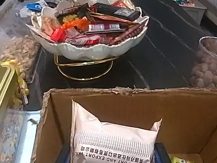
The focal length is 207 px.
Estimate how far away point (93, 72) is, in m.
0.49
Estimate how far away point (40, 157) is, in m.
0.17
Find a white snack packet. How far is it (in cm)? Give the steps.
Pixel: (115, 153)
Opposite edges: (70, 145), (153, 160)
Span in the image = √((153 - 70)² + (160 - 145)²) = 84 px
Physical span ≈ 4.3 cm
Distance from the camera = focal length × physical span / span in the image = 207 × 4.3 / 84 = 10.6 cm
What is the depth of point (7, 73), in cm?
31.6
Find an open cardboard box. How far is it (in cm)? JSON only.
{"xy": [145, 109], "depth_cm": 24.3}
